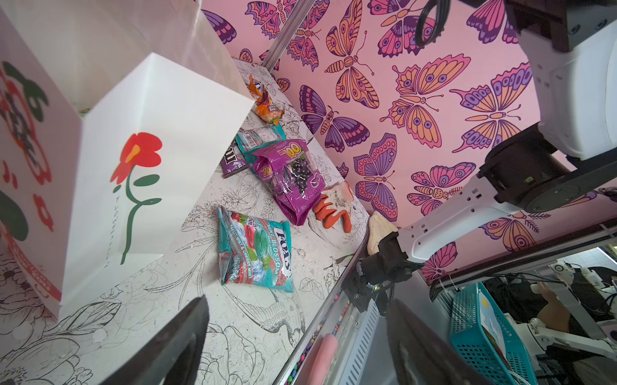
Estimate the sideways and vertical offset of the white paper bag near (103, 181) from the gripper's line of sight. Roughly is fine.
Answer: left 102 mm; up 40 mm
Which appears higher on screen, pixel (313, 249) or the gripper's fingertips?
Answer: pixel (313, 249)
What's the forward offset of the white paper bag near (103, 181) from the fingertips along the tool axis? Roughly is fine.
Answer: approximately 41 mm
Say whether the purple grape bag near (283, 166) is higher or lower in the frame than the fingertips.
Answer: higher
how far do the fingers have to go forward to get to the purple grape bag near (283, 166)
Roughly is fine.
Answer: approximately 375 mm
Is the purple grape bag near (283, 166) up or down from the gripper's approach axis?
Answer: down
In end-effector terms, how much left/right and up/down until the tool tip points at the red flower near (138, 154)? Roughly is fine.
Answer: left 102 mm; up 44 mm
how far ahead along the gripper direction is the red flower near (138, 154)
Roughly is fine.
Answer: approximately 70 mm
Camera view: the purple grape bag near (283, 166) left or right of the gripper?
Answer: left
